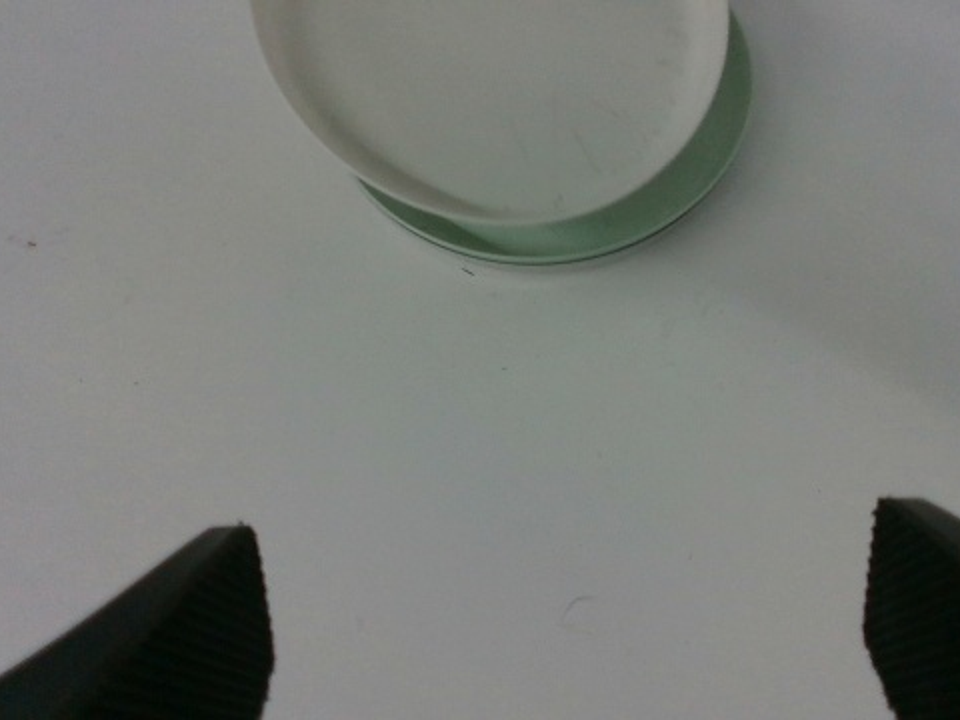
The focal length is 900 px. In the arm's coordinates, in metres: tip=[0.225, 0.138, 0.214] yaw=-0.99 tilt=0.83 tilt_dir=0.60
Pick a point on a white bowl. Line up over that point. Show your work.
White bowl: pixel (493, 101)
Spot straight below the gripper: below the image
Gap right in the image ≈ -0.030 m
Gap up in the image ≈ 0.270 m
Image right, in the arm's axes = (cos(yaw), sin(yaw)) = (cos(-0.99), sin(-0.99)) = (0.549, -0.836)
Image up, in the arm's axes = (-sin(yaw), cos(yaw)) = (0.836, 0.549)
Move = gap right × image right + gap up × image up = -0.030 × (0.549, -0.836) + 0.270 × (0.836, 0.549) = (0.209, 0.173) m
New position = tip + move = (0.225, 0.138) + (0.209, 0.173) = (0.434, 0.311) m
Length of the move = √(0.209² + 0.173²) = 0.271 m
Already lined up (within 0.02 m)? 0.271 ≥ 0.02, so no
